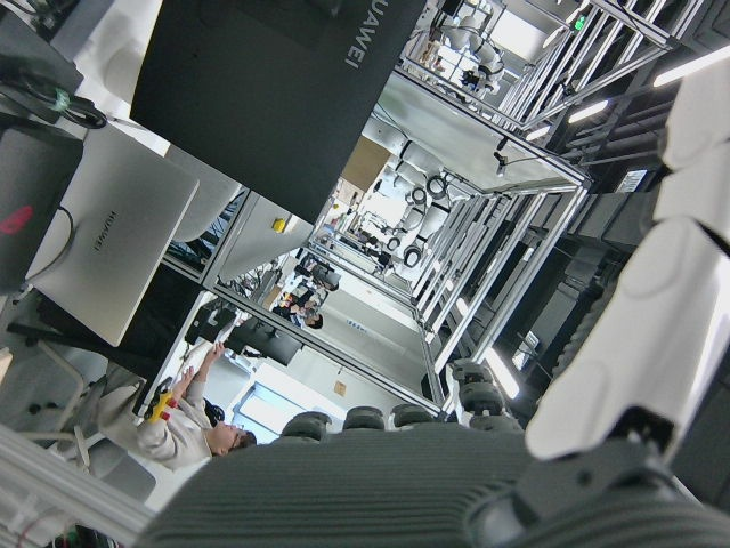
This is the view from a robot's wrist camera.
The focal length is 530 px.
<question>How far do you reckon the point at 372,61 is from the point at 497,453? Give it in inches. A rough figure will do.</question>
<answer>roughly 25 inches</answer>
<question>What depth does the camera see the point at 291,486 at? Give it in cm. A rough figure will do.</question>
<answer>Roughly 10 centimeters.</answer>
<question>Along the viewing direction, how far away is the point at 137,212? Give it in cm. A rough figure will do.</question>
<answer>The camera is 86 centimeters from the point at 137,212.</answer>
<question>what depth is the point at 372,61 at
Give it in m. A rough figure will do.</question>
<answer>It's about 0.67 meters away.</answer>
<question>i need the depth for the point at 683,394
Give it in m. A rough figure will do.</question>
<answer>0.09 meters or so.</answer>
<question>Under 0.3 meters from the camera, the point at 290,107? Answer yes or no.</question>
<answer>No</answer>
